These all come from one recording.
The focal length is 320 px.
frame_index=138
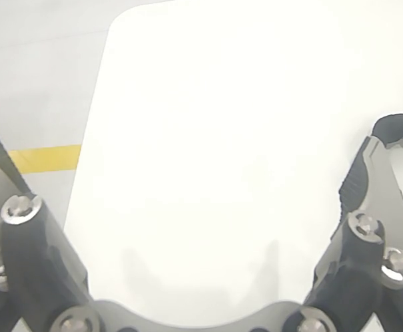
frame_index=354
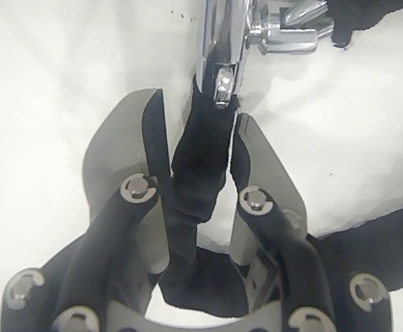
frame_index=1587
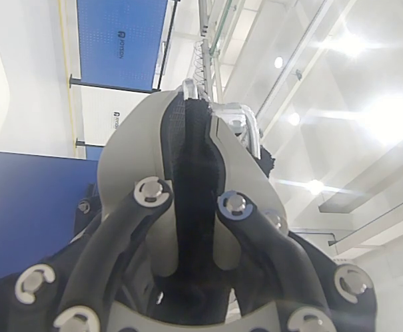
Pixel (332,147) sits 529.7 cm from the camera.
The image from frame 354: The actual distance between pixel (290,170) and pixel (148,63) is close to 8.5 cm.
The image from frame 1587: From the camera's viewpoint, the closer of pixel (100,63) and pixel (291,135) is pixel (100,63).
